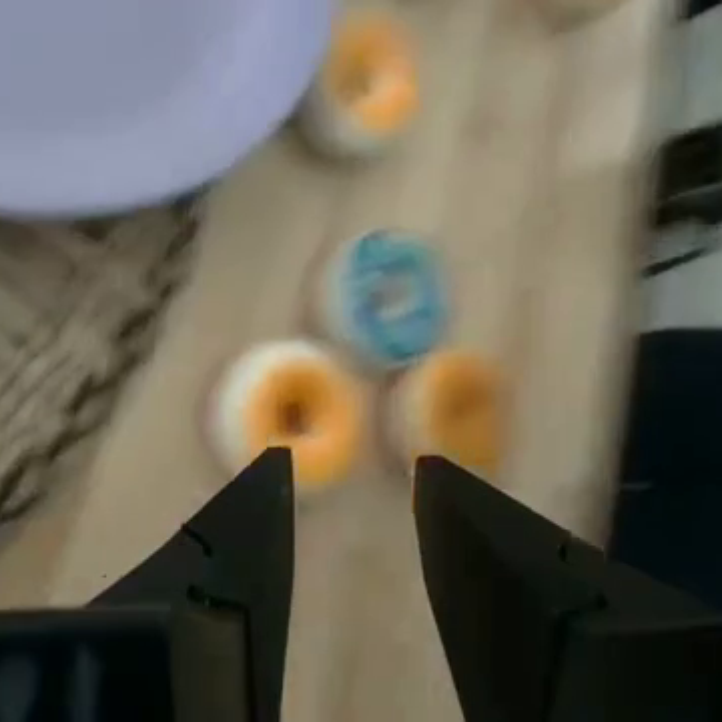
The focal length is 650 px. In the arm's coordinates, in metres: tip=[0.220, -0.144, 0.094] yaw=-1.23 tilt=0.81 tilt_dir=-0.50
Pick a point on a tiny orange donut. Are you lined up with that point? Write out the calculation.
Tiny orange donut: at (289, 408)
Spot straight below the gripper: (135, 478)
Offset right in the image ≈ 0.044 m
Offset up in the image ≈ 0.022 m
Image right, in the arm's axes = (cos(yaw), sin(yaw)) = (cos(-1.23), sin(-1.23)) = (0.334, -0.942)
Image up, in the arm's axes = (-sin(yaw), cos(yaw)) = (0.942, 0.334)
Move = offset right × image right + offset up × image up = 0.044 × (0.334, -0.942) + 0.022 × (0.942, 0.334) = (0.035, -0.034) m
Target = tip + move = (0.220, -0.144) + (0.035, -0.034) = (0.255, -0.178) m
Distance to move = √(0.035² + (-0.034)²) = 0.049 m
Lined up (within 0.02 m)? 0.049 ≥ 0.02, so no
